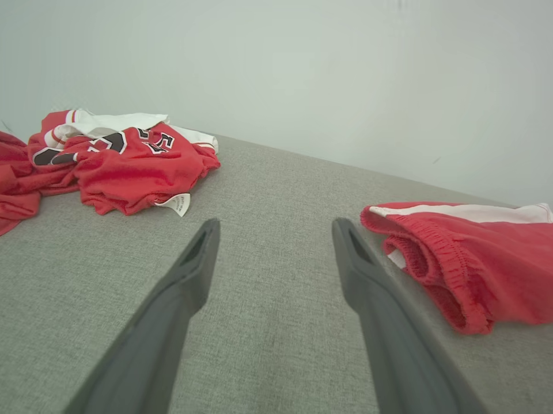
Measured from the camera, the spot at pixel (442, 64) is fifty-two centimetres away.
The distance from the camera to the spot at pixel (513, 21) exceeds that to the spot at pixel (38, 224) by twenty-three centimetres.
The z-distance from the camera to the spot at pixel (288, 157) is forty-four centimetres.
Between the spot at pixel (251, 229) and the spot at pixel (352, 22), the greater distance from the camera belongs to the spot at pixel (352, 22).
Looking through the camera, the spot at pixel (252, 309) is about twenty centimetres away.
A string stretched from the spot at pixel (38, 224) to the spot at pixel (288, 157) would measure thirty-two centimetres.
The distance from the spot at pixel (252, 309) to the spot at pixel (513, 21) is sixty-four centimetres.
